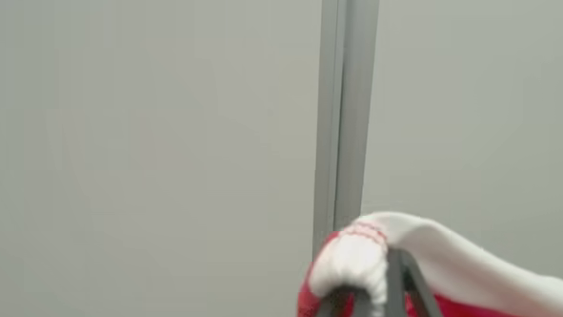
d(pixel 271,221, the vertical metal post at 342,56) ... 20.0 cm
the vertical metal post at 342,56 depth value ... 52.1 cm
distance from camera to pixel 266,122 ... 52.0 cm
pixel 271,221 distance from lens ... 55.2 cm
